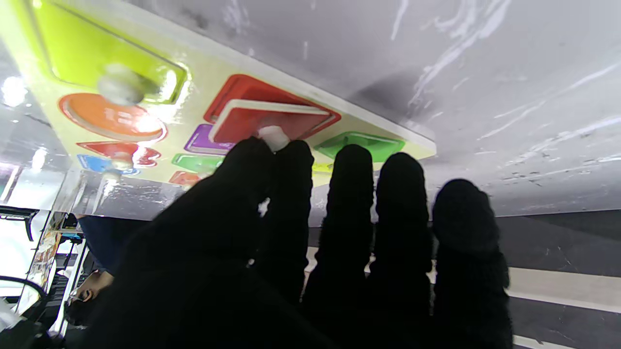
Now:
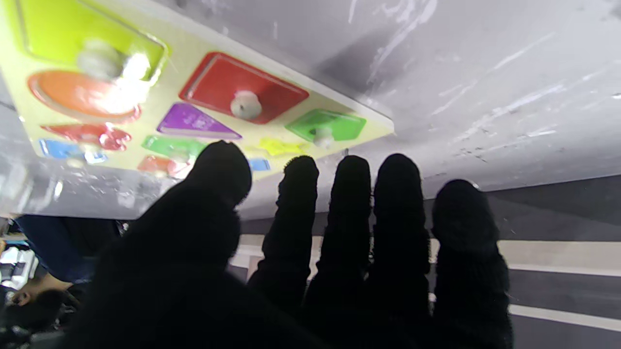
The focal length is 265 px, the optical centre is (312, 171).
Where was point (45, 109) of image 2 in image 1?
[78, 128]
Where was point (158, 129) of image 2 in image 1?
[186, 148]
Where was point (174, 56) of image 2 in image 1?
[196, 79]
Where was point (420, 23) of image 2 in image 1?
[481, 38]
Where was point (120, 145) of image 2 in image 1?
[151, 161]
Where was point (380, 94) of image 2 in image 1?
[423, 116]
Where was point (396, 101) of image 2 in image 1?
[441, 123]
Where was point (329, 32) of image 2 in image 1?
[368, 51]
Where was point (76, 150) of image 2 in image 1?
[111, 165]
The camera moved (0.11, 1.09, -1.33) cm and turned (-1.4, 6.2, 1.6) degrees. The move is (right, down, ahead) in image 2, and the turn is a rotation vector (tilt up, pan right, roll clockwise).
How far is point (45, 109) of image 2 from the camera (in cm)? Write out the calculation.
Same point in image 1: (78, 128)
Lens distortion: small
Without the rotation = (78, 128) rotated by (1.4, -6.2, -1.6) degrees = (19, 124)
Shift in x = 19 - 45 = -26 px
Pixels from centre = 19 - 312 = -293 px
Depth = (focal length * move right - pixels from centre * move ahead) / shift = (265 * 0.11 - (-293) * (-1.33)) / (-26) = (29.15 - 389.69) / (-26) = -360.54 / (-26) = 13.9 cm
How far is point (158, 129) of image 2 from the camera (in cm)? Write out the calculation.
Same point in image 1: (186, 148)
Lens distortion: small
Without the rotation = (186, 148) rotated by (1.4, -6.2, -1.6) degrees = (148, 144)
Shift in y = 144 - 129 = 15 px
Pixels from centre = 144 - 171 = -27 px
Depth = (focal length * move down - pixels from centre * move ahead) / shift = (265 * 1.09 - (-27) * (-1.33)) / 15 = (288.85 - 35.91) / 15 = 252.94 / 15 = 16.9 cm
